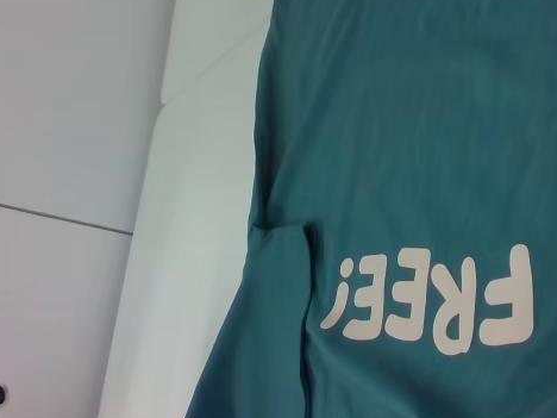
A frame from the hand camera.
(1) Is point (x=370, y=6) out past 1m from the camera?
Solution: No.
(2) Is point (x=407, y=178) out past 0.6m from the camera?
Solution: No.
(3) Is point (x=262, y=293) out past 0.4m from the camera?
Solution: Yes.
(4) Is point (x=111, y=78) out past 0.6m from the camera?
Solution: Yes.
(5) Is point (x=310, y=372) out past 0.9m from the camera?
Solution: No.
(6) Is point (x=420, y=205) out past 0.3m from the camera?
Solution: Yes.
